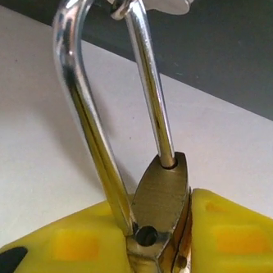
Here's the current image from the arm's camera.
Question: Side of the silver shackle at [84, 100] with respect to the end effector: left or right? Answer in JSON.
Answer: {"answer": "left"}

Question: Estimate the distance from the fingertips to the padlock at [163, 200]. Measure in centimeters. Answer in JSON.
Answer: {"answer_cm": 1.3}

